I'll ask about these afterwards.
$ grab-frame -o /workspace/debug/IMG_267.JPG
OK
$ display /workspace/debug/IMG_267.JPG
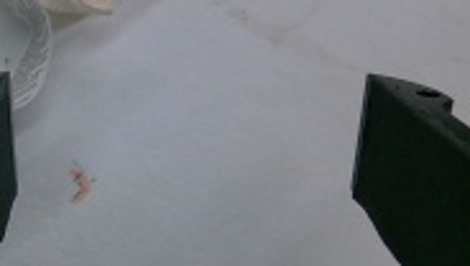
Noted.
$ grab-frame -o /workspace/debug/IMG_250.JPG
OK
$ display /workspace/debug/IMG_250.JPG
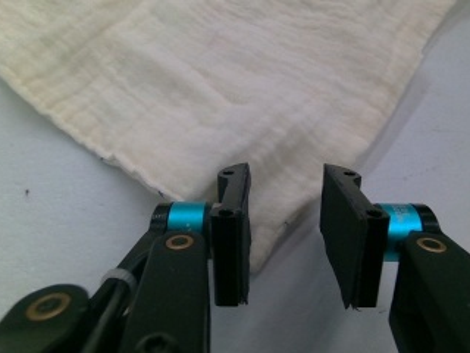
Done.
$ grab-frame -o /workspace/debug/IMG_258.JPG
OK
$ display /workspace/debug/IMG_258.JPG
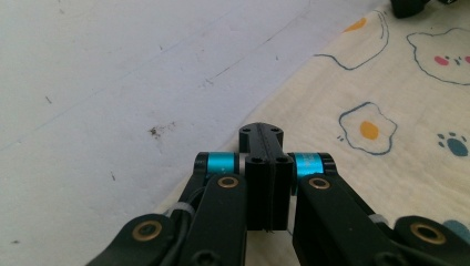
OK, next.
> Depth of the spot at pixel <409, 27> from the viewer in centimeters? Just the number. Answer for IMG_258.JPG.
17.5
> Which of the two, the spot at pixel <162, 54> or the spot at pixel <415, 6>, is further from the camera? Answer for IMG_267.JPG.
spot at pixel <415, 6>
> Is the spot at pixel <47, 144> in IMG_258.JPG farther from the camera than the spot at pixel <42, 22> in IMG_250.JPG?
no
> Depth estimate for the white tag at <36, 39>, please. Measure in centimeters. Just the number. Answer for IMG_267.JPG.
18.3
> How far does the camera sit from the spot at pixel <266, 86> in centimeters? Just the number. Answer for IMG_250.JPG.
13.7
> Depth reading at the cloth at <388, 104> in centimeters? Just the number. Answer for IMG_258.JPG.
13.9
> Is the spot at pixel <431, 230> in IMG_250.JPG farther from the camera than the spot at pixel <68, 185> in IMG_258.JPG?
no
